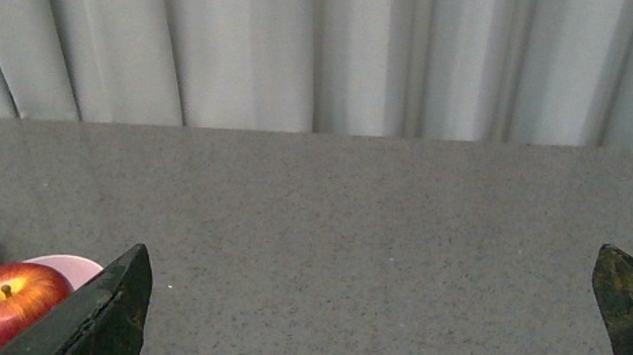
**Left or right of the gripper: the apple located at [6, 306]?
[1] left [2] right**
1

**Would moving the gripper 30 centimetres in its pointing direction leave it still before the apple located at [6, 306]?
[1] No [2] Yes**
1

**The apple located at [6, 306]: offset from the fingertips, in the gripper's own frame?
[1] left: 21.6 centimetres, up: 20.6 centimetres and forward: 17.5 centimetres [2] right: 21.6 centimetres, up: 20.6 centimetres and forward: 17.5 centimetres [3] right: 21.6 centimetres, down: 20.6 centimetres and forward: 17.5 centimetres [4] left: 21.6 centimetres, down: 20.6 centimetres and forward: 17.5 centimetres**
4

